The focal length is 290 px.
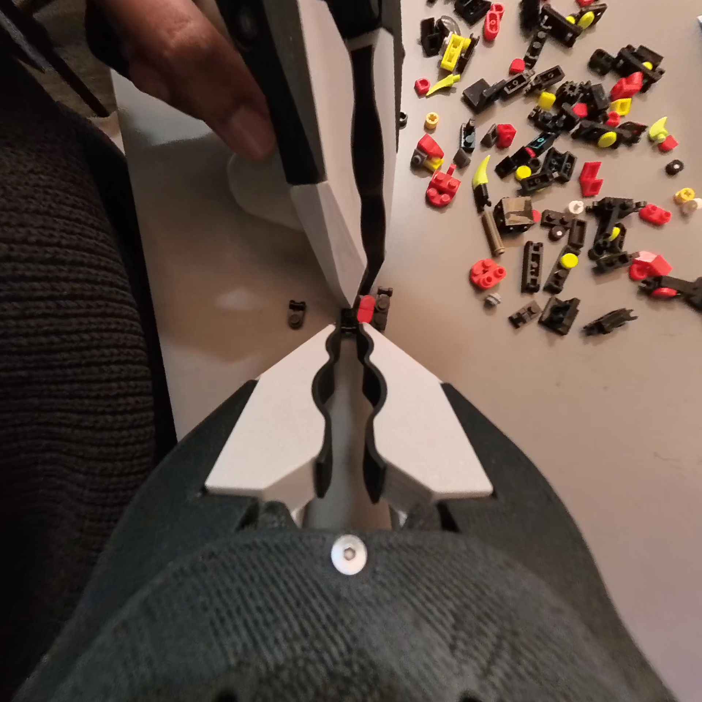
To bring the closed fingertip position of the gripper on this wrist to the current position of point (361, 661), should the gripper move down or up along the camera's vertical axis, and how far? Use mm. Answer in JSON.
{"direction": "down", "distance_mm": 56}

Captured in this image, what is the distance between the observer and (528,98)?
0.594 ft

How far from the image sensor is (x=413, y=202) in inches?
6.75

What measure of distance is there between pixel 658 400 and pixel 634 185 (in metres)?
0.126

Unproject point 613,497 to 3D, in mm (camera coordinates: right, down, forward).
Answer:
(136, 76, 153)

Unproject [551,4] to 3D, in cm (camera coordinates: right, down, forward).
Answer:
(12.9, -22.3, 19.0)

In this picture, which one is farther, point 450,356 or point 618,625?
point 450,356

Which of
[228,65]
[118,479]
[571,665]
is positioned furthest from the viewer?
[118,479]

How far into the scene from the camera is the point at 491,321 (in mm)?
164

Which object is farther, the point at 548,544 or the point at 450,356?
the point at 450,356

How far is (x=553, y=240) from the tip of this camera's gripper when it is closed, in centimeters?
12.8

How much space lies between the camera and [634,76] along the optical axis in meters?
0.176

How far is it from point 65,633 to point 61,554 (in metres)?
0.105

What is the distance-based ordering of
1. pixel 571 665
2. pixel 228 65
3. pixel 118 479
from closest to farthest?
pixel 571 665
pixel 228 65
pixel 118 479

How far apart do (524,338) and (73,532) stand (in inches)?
8.83

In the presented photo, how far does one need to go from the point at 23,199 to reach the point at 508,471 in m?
0.175

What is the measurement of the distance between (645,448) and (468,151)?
19.2 cm

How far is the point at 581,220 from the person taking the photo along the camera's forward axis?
0.168m

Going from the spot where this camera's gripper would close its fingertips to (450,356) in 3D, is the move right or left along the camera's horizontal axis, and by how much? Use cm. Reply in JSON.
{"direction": "right", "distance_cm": 5.4}

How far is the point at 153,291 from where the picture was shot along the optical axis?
0.161 meters

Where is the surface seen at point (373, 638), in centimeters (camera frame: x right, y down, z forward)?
(0.3, 4.0, 4.1)

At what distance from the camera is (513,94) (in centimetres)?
17.9

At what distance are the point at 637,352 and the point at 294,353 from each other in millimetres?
188

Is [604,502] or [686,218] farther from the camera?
[686,218]

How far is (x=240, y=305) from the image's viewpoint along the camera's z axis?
16.2 centimetres

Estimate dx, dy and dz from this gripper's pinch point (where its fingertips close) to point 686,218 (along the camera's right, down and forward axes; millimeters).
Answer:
(198, -64, 21)

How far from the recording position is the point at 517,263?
0.168 meters
